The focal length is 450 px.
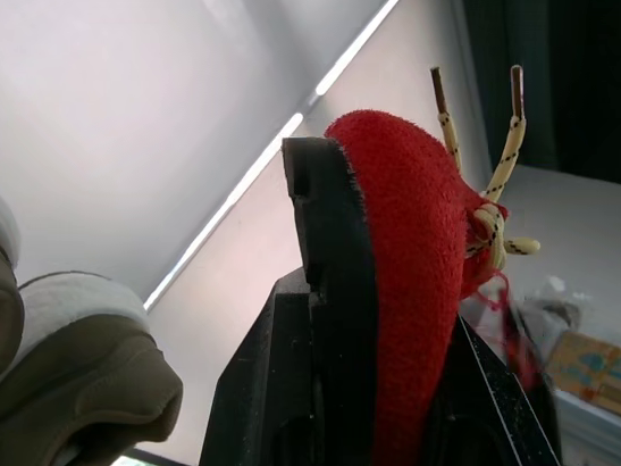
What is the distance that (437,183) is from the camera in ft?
0.226

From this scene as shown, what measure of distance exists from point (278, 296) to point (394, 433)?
0.030m

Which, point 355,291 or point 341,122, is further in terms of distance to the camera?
point 341,122

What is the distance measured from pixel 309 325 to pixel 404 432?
0.021m

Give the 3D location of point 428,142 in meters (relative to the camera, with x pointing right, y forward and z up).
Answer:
(0.020, 0.078, 0.016)

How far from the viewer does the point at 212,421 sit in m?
0.061

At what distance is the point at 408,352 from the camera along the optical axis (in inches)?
2.39

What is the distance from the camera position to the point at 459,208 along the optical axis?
0.070 metres

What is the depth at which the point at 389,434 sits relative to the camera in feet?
0.207

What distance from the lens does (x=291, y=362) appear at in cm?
6.4

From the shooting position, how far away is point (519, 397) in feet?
0.206

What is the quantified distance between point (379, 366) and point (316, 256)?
0.058ft

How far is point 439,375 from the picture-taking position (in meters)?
0.063

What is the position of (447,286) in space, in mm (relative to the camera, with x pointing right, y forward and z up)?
(19, 62, -7)

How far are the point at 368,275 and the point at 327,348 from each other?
0.038ft

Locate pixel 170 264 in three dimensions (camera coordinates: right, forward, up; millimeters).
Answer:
(-335, 1071, -75)

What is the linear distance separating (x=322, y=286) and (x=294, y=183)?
18 millimetres

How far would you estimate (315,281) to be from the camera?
0.068 metres
